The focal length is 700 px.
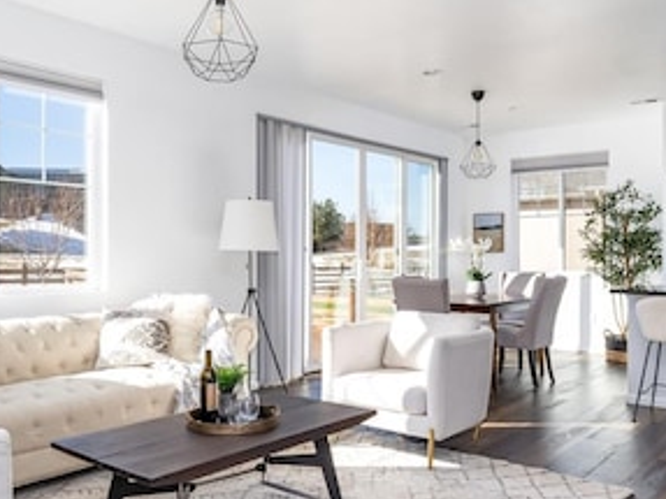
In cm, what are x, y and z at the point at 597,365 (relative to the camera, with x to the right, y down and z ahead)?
(276, 123, 726)

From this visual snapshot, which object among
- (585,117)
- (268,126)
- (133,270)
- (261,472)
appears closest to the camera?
(261,472)

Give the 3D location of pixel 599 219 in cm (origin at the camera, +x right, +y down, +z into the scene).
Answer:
(306, -32, 812)

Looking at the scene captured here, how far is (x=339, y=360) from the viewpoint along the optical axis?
4.29 m

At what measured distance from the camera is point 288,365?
6.20 m

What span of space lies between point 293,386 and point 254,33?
2908 mm

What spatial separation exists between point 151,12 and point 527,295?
446 cm

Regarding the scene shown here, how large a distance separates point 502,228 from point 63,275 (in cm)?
582

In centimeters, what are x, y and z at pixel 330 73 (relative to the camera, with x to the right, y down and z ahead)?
(-2, -147, 602)

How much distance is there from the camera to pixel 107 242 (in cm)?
485

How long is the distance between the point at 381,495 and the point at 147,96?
11.1 ft

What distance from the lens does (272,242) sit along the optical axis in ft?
17.1

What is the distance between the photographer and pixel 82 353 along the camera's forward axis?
4.31 meters

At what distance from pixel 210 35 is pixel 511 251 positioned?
5.22m

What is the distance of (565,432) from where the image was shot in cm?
450

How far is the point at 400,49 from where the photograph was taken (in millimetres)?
5383

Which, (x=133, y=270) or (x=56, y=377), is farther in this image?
(x=133, y=270)

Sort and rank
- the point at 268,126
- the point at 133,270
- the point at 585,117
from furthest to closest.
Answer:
the point at 585,117, the point at 268,126, the point at 133,270

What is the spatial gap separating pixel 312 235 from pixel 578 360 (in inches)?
128

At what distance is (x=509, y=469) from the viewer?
3691 millimetres

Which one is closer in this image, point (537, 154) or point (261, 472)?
point (261, 472)

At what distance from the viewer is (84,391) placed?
3638 mm

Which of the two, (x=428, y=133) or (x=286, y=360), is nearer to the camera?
(x=286, y=360)
